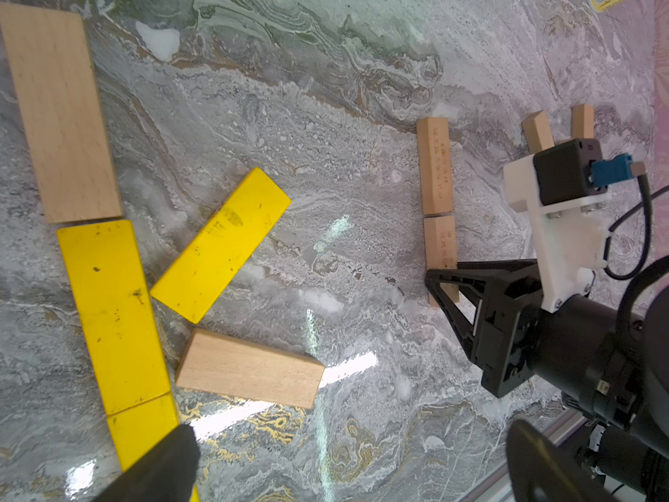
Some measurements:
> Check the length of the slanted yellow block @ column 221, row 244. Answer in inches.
3.5 inches, roughly.
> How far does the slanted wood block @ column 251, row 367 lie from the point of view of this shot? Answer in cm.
19.8 centimetres or so.
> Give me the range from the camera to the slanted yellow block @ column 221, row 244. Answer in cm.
Roughly 18.6 centimetres from the viewpoint.
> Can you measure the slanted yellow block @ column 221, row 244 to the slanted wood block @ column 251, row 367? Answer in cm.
I'd say 7.4 centimetres.
